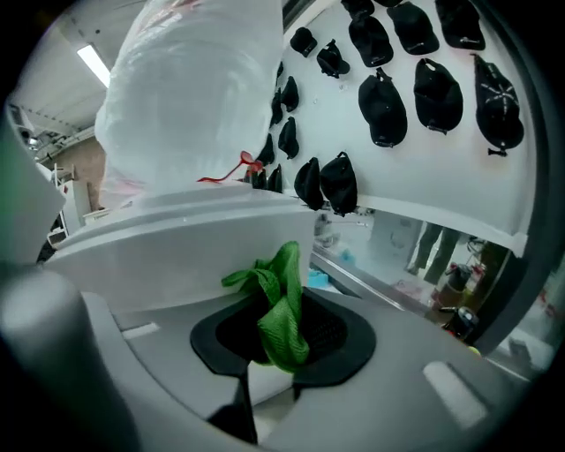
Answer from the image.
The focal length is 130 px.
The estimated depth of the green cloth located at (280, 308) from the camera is 8.5 centimetres.
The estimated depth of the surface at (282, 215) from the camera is 11.1 centimetres.
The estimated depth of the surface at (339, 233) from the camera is 76.0 centimetres.
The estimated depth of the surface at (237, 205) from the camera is 11.3 centimetres.
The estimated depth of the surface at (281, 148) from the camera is 75.2 centimetres.
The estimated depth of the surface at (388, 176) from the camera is 35.9 centimetres.
